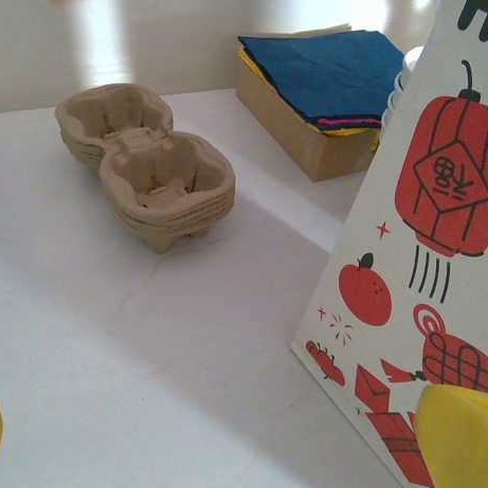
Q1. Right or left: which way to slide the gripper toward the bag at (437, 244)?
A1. I'm going with right.

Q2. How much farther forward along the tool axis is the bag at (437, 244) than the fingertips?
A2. 3.4 inches forward.

